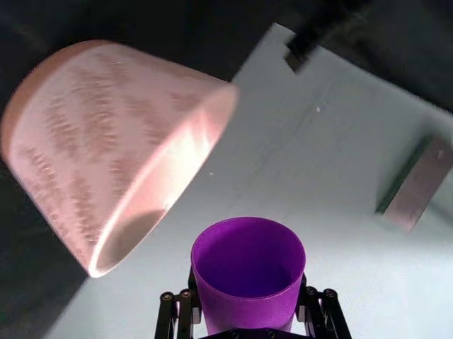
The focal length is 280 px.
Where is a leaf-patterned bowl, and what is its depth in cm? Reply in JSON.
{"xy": [110, 126], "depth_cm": 11.1}
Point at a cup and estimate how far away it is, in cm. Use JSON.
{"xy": [249, 258], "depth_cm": 15.9}
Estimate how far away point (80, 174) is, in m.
0.111
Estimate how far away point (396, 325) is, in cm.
73.6
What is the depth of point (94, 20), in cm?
14.1
